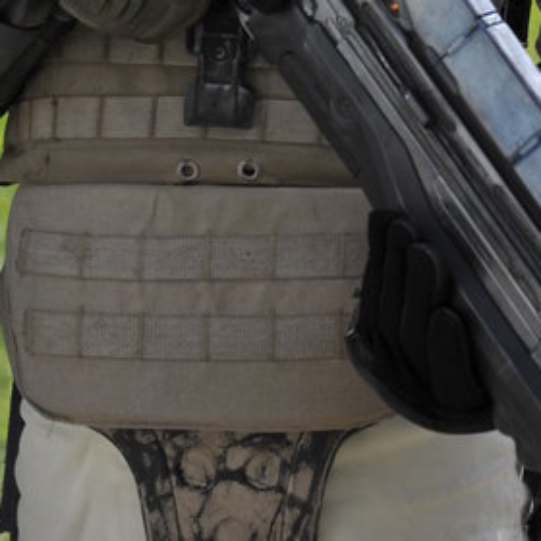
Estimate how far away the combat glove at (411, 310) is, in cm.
480.0
